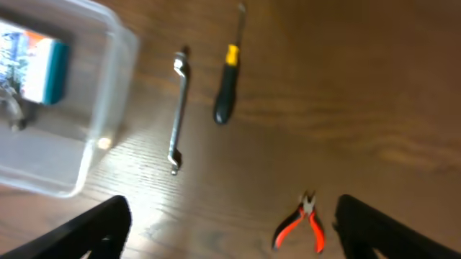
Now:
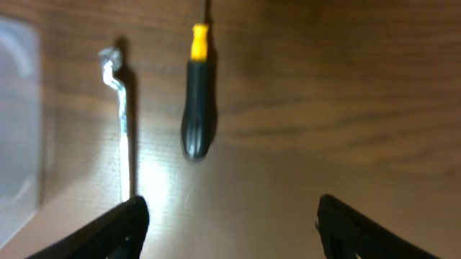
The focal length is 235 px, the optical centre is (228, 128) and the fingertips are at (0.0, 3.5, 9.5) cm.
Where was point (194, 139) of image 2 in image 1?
[221, 112]
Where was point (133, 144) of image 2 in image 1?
[182, 111]
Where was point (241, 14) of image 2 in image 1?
[256, 43]
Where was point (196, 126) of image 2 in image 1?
[223, 105]
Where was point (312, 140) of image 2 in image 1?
[288, 121]
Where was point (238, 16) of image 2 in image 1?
[254, 44]
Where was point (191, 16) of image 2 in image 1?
[227, 39]
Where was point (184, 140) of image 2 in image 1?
[215, 112]
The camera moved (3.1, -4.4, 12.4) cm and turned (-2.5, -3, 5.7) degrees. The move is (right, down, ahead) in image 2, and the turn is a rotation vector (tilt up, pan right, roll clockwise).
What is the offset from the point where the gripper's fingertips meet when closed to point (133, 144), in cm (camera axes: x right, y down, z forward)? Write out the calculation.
Match in image 1: (182, 111)
Lens distortion: small
Corrected for the turn = (182, 111) rotated by (2.5, 3, -5.7) degrees = (193, 105)
Parallax in x = 193 - 133 = 60 px
Pixels from centre = 193 - 228 = -35 px
Depth = (focal length * move right - pixels from centre * move ahead) / parallax = (235 * 3.1 - (-35) * 12.4) / 60 = (728.5 - (-434)) / 60 = 1162.5 / 60 = 19.4 cm
Right of the camera = (x - centre x) * depth / focal length = (133 - 228) * 19.4 / 235 = -7.8 cm
Down from the camera = (y - centre y) * depth / focal length = (144 - 128) * 19.4 / 235 = 1.3 cm
From the fingertips = (right, down, depth) - fingertips = (-7.8, 1.3, 19.4) - (0.0, 3.5, 9.5) = (-7.8, -2.2, 9.9) cm
Between the fingers? no
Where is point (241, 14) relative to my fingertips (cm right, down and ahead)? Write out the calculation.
Match in image 1: (256, 43)
Lens distortion: small
Corrected for the turn = (256, 43) rotated by (2.5, 3, -5.7) degrees = (260, 28)
Parallax in x = 260 - 241 = 19 px
Pixels from centre = 260 - 228 = 32 px
Depth = (focal length * move right - pixels from centre * move ahead) / parallax = (235 * 3.1 - 32 * 12.4) / 19 = (728.5 - 396.8) / 19 = 331.7 / 19 = 17.5 cm
Right of the camera = (x - centre x) * depth / focal length = (241 - 228) * 17.5 / 235 = 1.0 cm
Down from the camera = (y - centre y) * depth / focal length = (14 - 128) * 17.5 / 235 = -8.5 cm
From the fingertips = (right, down, depth) - fingertips = (1.0, -8.5, 17.5) - (0.0, 3.5, 9.5) = (1.0, -12.0, 8.0) cm
Between the fingers? no
